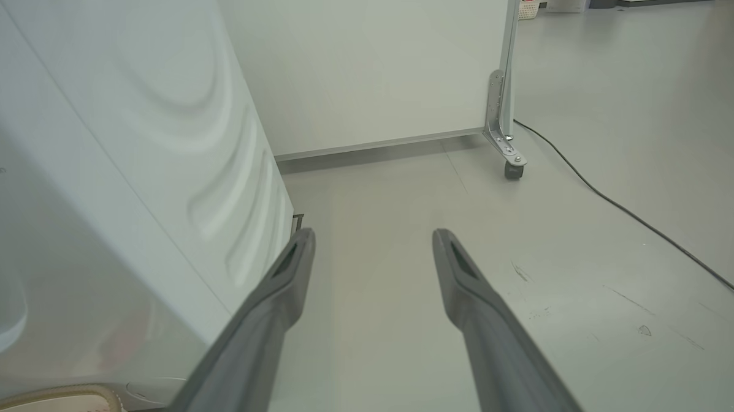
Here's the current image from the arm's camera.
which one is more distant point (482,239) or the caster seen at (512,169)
the caster seen at (512,169)

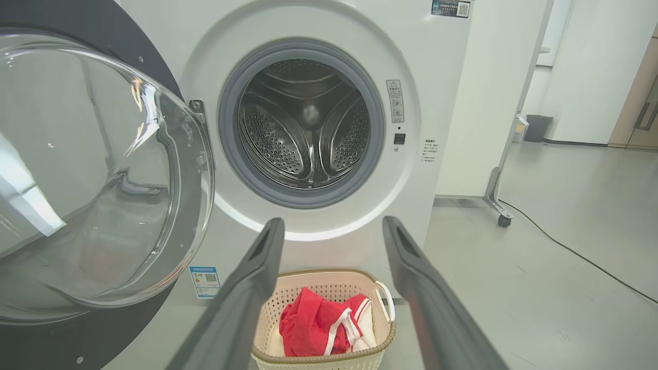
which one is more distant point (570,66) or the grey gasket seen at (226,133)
point (570,66)

